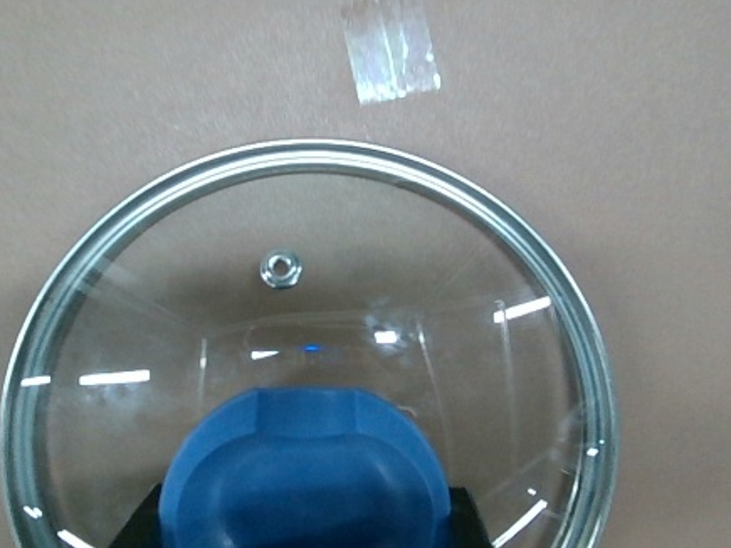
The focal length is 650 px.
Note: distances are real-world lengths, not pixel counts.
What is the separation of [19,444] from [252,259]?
0.261 ft

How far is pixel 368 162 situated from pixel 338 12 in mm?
43

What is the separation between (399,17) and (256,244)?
0.245ft

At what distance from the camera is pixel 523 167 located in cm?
18.8

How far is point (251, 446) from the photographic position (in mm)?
124

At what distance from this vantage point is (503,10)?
183mm

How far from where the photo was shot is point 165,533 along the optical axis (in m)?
0.124

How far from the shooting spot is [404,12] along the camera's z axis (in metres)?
0.181

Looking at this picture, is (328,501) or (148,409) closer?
(328,501)

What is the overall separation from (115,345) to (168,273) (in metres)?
0.024

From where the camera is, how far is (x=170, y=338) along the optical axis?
17.4cm

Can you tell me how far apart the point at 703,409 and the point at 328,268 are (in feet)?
0.405

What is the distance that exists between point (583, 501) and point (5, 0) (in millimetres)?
211

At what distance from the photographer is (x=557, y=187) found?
189 millimetres

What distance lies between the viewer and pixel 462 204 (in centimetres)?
17.7

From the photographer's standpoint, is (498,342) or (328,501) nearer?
(328,501)

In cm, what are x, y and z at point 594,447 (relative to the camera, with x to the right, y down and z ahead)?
(6.4, 4.9, 18.4)

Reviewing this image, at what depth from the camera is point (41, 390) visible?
0.172 meters

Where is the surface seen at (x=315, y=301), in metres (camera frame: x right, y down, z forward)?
(-0.014, 0.007, 0.176)

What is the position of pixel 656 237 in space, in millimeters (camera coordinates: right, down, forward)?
(86, -11, 194)
